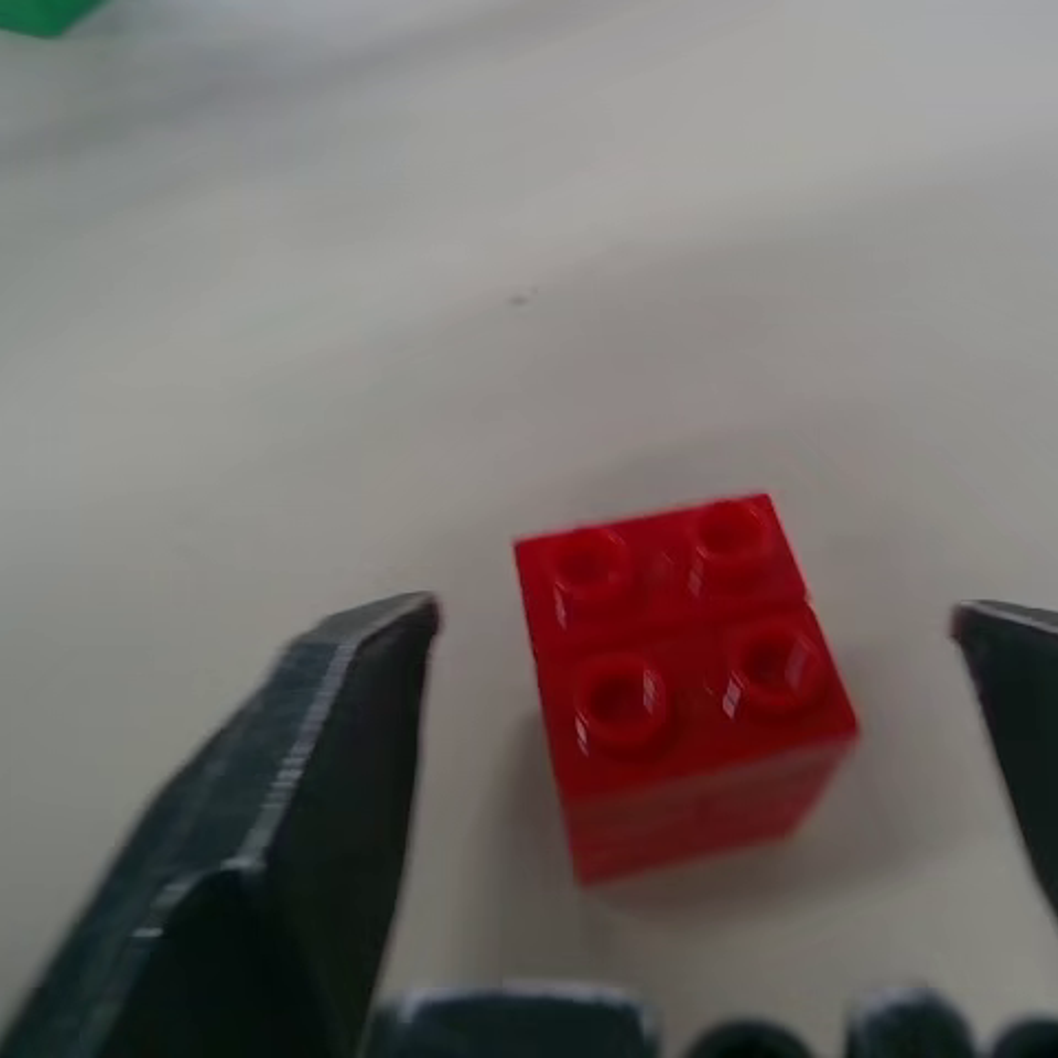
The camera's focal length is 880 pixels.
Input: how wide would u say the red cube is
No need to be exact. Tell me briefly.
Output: roughly 32 mm
